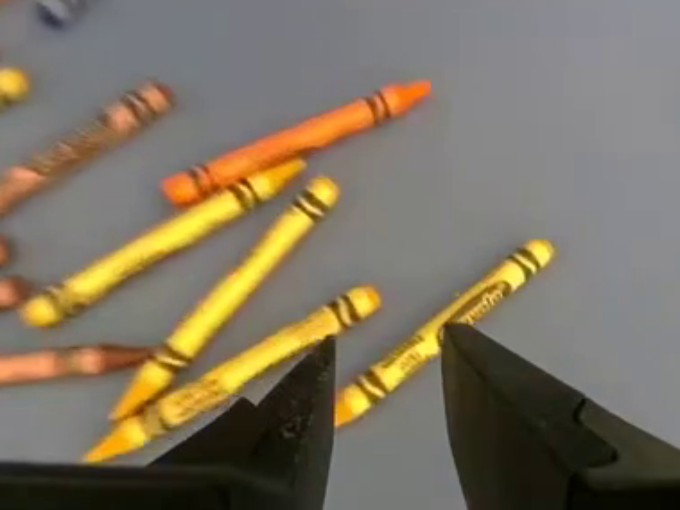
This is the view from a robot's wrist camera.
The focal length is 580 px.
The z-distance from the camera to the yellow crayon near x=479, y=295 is 0.175 m.
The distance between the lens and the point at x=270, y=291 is 0.174 m.
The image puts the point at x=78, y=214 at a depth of 0.175 m.
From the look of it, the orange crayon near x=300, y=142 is 0.181 m from the camera.
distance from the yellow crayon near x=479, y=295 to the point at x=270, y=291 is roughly 0.063 m
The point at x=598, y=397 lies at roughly 0.175 m from the camera.
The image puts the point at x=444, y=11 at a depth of 0.208 m.
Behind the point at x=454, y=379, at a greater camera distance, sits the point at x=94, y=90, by 0.092 m.
